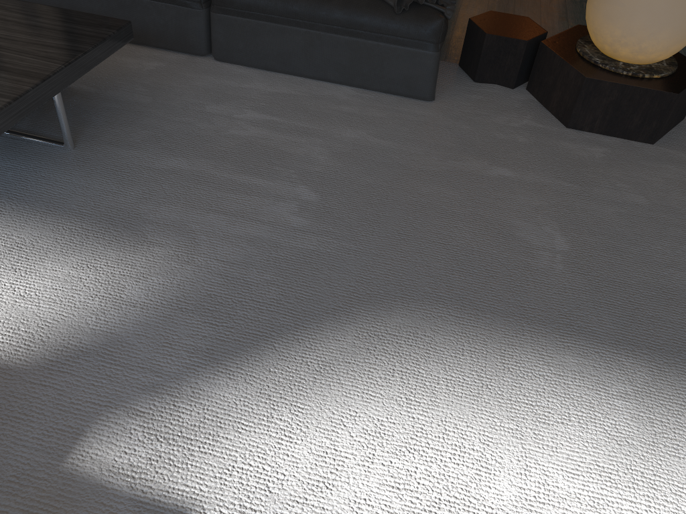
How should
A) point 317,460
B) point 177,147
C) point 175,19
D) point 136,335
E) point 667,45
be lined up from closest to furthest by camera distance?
point 317,460, point 136,335, point 177,147, point 667,45, point 175,19

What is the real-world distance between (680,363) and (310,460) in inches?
40.6

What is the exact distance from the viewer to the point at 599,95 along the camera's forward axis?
7.90 feet

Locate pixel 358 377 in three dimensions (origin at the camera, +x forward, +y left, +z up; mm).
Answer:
(1470, -37, -299)

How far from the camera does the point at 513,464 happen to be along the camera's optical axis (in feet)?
4.37

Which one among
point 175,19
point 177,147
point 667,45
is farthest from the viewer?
point 175,19

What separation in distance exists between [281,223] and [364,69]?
102 cm

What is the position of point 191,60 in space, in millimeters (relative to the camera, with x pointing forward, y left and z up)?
(2716, 691, 899)

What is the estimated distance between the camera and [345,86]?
2652mm

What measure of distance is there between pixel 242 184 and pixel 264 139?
30 centimetres

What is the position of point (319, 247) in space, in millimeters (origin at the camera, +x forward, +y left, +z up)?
(1821, 73, 28)

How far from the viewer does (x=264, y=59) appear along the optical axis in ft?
8.71

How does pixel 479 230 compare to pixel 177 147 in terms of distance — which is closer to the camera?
pixel 479 230

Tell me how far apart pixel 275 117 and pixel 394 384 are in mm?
1331

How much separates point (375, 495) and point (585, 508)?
1.48 ft

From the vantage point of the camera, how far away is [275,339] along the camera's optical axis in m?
1.54

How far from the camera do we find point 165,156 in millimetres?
2112

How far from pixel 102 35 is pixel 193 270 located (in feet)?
3.28

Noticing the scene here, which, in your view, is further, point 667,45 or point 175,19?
point 175,19

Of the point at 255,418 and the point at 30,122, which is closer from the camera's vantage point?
the point at 255,418

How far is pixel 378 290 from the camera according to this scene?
1.71 m

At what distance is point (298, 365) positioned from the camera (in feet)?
4.87

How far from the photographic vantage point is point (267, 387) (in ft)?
4.69
